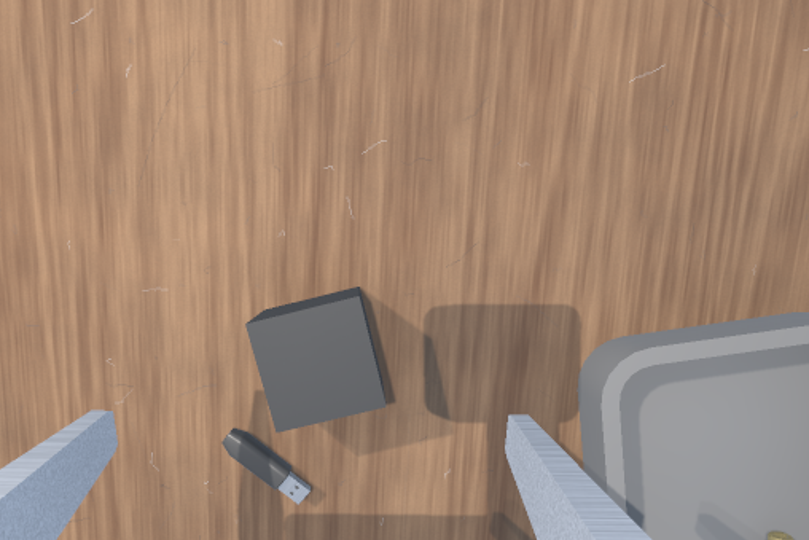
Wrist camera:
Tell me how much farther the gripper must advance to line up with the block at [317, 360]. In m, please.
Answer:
~0.094 m
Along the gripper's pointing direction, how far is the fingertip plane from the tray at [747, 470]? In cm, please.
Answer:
~12.5 cm
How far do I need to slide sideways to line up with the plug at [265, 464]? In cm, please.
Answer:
left by 3.2 cm
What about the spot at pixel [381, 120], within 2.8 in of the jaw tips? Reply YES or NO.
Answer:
NO
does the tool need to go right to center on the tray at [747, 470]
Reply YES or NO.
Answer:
YES
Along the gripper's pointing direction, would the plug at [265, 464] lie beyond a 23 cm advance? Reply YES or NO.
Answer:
NO
